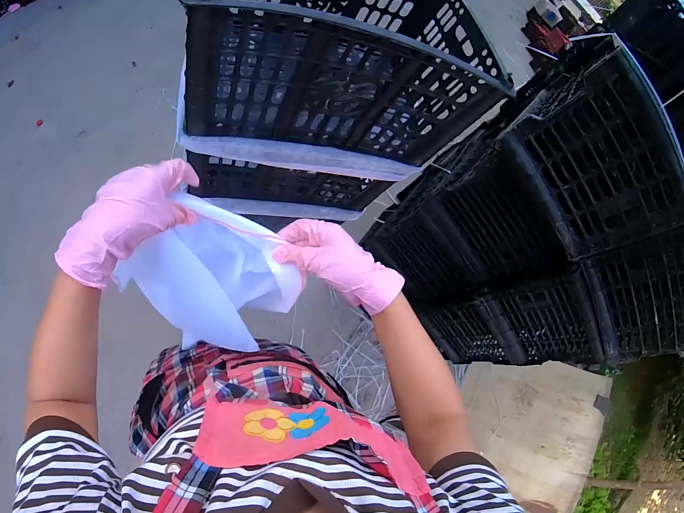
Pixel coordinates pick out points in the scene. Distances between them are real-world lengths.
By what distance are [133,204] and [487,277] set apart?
0.852 meters

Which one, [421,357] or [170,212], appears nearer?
[170,212]

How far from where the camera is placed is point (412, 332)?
0.358 m

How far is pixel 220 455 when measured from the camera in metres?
0.195

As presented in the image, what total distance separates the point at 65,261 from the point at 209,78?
0.314m

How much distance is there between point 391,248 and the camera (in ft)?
3.553

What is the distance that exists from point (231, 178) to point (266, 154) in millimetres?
181

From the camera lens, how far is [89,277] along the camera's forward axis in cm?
21.8

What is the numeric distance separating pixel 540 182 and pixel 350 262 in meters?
0.467

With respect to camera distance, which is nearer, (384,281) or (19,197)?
(384,281)

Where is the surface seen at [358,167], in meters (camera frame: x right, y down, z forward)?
(0.037, -0.181, 0.673)

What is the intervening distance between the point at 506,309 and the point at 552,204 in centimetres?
37.6

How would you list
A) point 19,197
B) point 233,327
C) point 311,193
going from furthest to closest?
point 19,197, point 311,193, point 233,327

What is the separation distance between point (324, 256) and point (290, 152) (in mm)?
312

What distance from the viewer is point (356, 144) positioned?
2.024ft

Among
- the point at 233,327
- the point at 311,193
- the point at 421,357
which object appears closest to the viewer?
the point at 421,357

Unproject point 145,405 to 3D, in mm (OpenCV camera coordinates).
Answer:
(-261, 205, 367)

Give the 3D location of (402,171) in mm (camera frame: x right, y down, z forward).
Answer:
(135, -182, 704)

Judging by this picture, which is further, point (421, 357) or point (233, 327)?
point (233, 327)

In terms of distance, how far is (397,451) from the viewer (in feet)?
0.840

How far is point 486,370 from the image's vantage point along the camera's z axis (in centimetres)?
157.4

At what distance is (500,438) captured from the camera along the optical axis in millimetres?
1312

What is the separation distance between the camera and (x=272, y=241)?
38.1 centimetres
